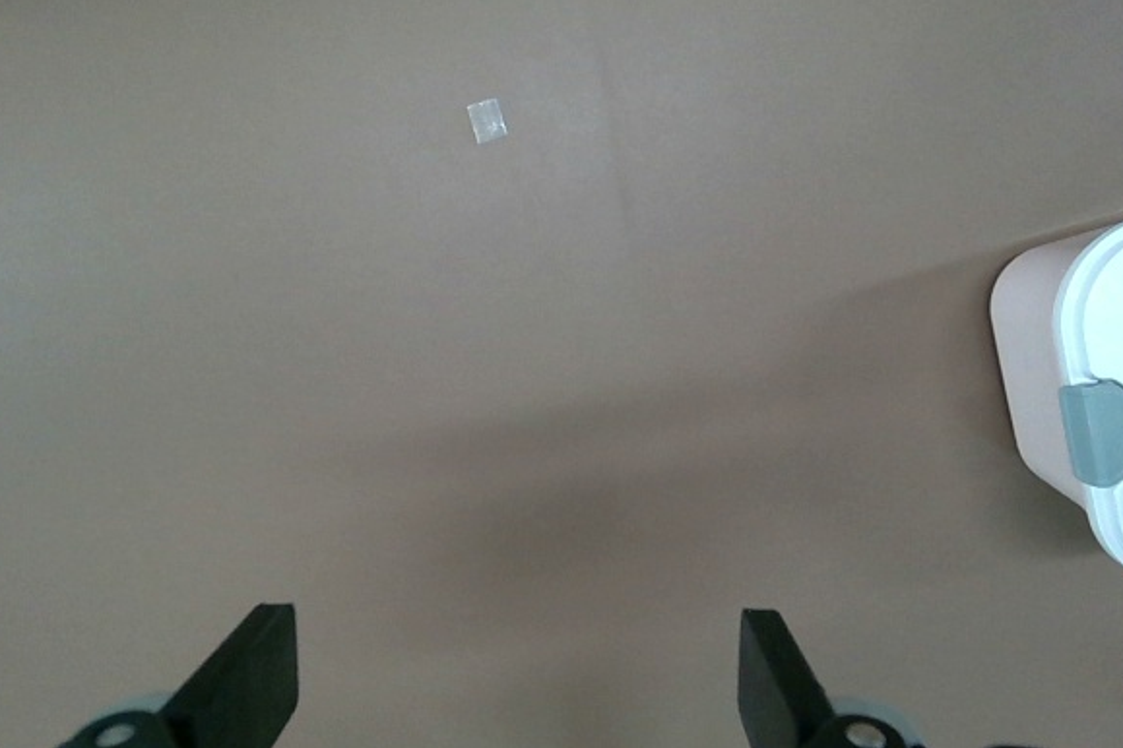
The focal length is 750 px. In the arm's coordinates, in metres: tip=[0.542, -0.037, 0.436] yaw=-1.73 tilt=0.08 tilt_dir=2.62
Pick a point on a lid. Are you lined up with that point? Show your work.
Lid: at (1120, 303)
Going straight down, the gripper lands at: (571, 332)
Gap right in the picture ≈ 0.329 m
Gap up in the picture ≈ 0.032 m
Picture right, in the arm's axes = (cos(yaw), sin(yaw)) = (cos(-1.73), sin(-1.73)) = (-0.159, -0.987)
Picture up, in the arm's axes = (-sin(yaw), cos(yaw)) = (0.987, -0.159)
Move = gap right × picture right + gap up × picture up = 0.329 × (-0.159, -0.987) + 0.032 × (0.987, -0.159) = (-0.021, -0.330) m
Goal = tip + move = (0.542, -0.037) + (-0.021, -0.330) = (0.521, -0.367) m
Distance to move = √((-0.021)² + (-0.330)²) = 0.331 m
Lined up (within 0.02 m)? 0.331 ≥ 0.02, so no
